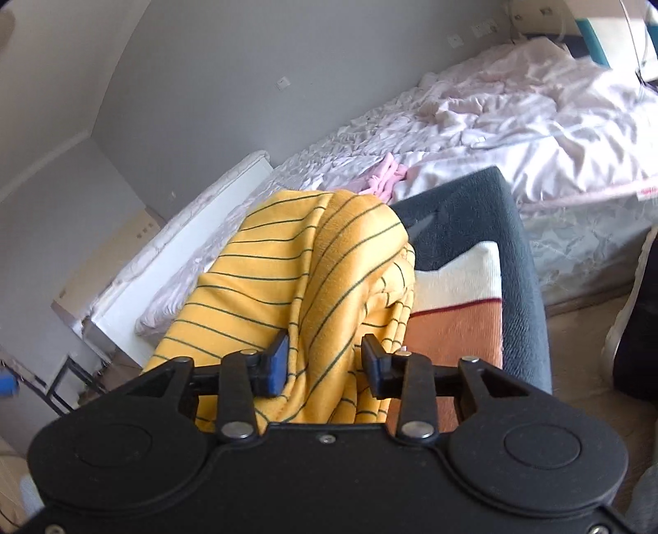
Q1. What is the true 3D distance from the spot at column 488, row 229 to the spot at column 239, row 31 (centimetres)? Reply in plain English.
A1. The direct distance between the spot at column 488, row 229 and the spot at column 239, row 31 works out to 234.7 cm.

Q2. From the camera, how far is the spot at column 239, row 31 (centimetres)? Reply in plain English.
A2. The spot at column 239, row 31 sits 166.1 cm from the camera.

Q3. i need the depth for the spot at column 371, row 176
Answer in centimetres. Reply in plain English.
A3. The spot at column 371, row 176 appears at a camera distance of 48.2 cm.

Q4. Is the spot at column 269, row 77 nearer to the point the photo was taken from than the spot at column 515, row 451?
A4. nope

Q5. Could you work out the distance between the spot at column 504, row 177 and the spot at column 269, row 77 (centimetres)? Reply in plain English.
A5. Going straight from the spot at column 504, row 177 to the spot at column 269, row 77 covers 214.1 cm.

